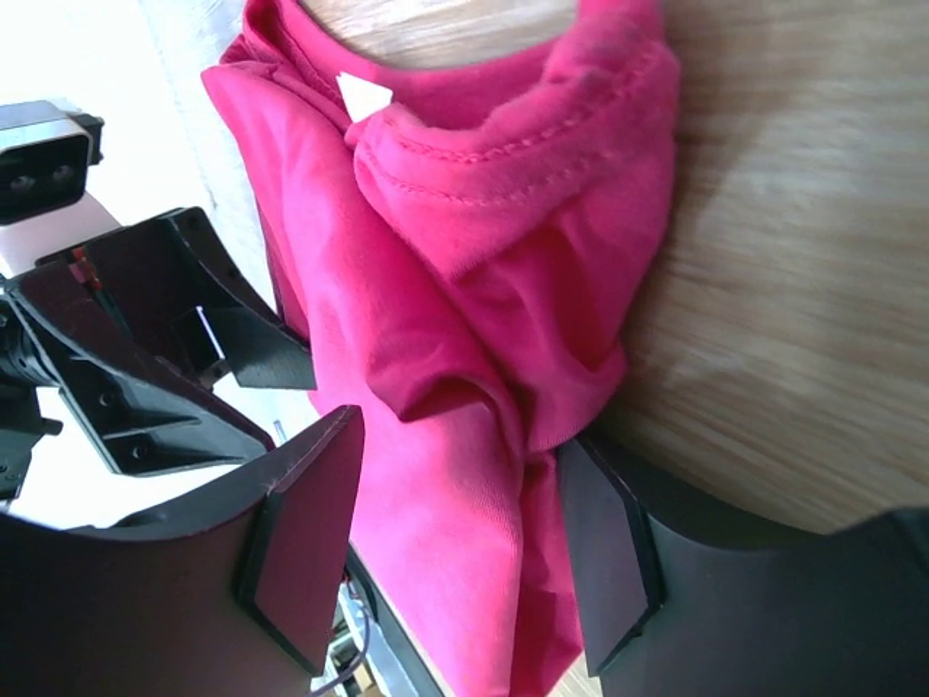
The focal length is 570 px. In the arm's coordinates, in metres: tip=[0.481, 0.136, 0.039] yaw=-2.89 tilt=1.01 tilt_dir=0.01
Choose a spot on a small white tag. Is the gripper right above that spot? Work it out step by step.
Small white tag: at (366, 98)
Where the gripper would land: (456, 416)
Offset right in the picture ≈ -0.058 m
Offset up in the picture ≈ 0.065 m
Picture right, in the arm's axes = (cos(yaw), sin(yaw)) = (cos(-2.89), sin(-2.89)) = (-0.969, -0.249)
Picture up, in the arm's axes = (-sin(yaw), cos(yaw)) = (0.249, -0.969)
Move = offset right × picture right + offset up × picture up = -0.058 × (-0.969, -0.249) + 0.065 × (0.249, -0.969) = (0.072, -0.049) m
New position = tip + move = (0.481, 0.136) + (0.072, -0.049) = (0.553, 0.087) m
Length of the move = √(0.072² + (-0.049)²) = 0.087 m
Lined up (within 0.02 m)? 0.087 ≥ 0.02, so no
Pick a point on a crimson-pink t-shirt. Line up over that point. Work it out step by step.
Crimson-pink t-shirt: at (462, 238)
Where the gripper would land: (456, 416)
Offset right in the picture ≈ 0.013 m
Offset up in the picture ≈ 0.059 m
Picture right, in the arm's axes = (cos(yaw), sin(yaw)) = (cos(-2.89), sin(-2.89)) = (-0.969, -0.249)
Picture up, in the arm's axes = (-sin(yaw), cos(yaw)) = (0.249, -0.969)
Move = offset right × picture right + offset up × picture up = 0.013 × (-0.969, -0.249) + 0.059 × (0.249, -0.969) = (0.002, -0.060) m
New position = tip + move = (0.481, 0.136) + (0.002, -0.060) = (0.483, 0.076) m
Length of the move = √(0.002² + (-0.060)²) = 0.060 m
Lined up to begin with (within 0.02 m)? 0.060 ≥ 0.02, so no
